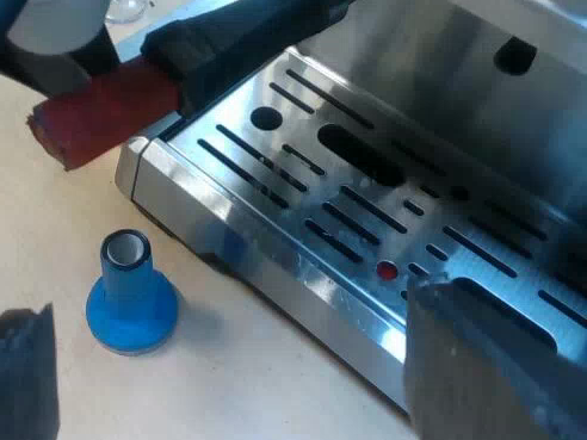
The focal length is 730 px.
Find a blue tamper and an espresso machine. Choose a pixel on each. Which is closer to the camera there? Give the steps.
Blue tamper: at (131, 304), depth ≈ 37.8 cm
Espresso machine: at (405, 149), depth ≈ 41.8 cm
Comparison: 37.8 < 41.8
Answer: blue tamper
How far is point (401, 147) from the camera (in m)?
0.419
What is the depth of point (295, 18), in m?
0.268
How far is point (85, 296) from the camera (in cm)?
41.8
